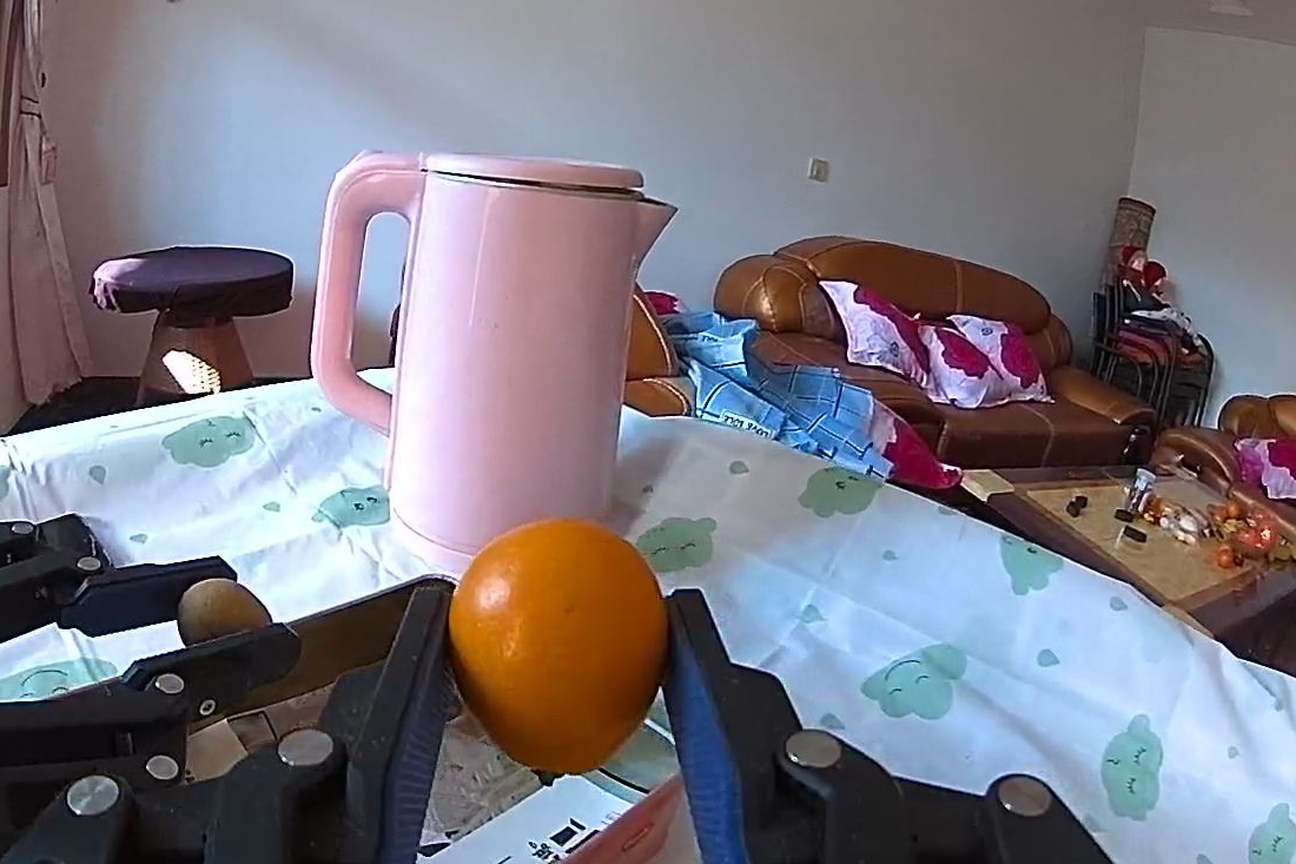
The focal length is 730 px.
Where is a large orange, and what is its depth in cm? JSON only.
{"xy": [557, 645], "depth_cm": 9.9}
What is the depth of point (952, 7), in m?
2.58
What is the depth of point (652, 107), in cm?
245.3
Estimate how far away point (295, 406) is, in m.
0.52
